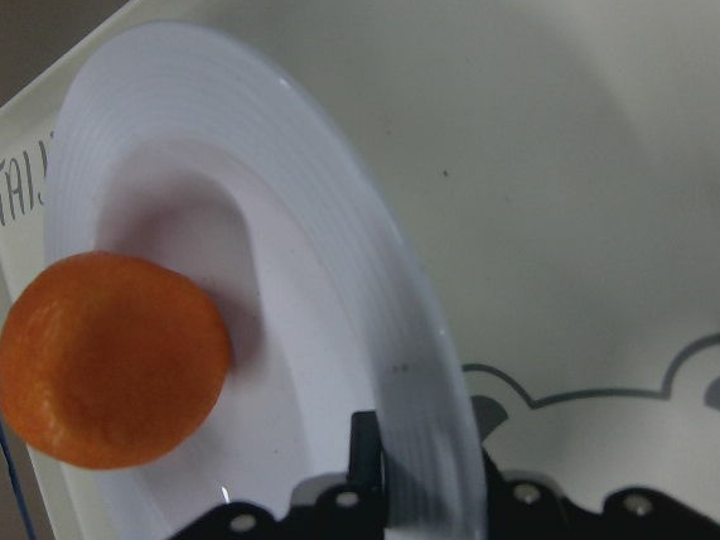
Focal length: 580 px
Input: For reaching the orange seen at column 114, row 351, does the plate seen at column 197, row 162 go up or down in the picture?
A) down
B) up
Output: A
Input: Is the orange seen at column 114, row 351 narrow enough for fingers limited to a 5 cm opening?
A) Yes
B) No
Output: B
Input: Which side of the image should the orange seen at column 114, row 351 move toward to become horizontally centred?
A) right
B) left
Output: A
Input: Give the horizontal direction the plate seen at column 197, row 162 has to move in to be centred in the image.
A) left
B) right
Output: B
